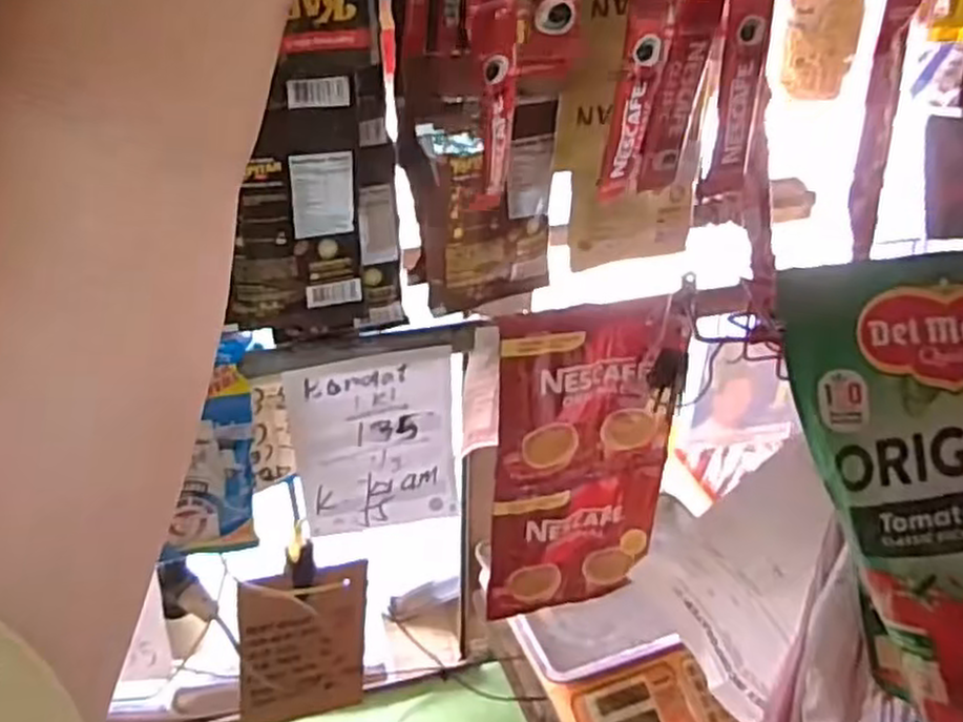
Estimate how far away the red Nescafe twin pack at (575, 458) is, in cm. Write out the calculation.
Endpoints: (595, 306), (581, 602)
True size ≈ 21.6 cm
Apparent size = sqrt((595 - 581)^2 + (602 - 306)^2) = 296 px
Focal length ≈ 770 px
Depth = focal length * true size / apparent size = 770 * 21.6 / 296 = 56.2 cm
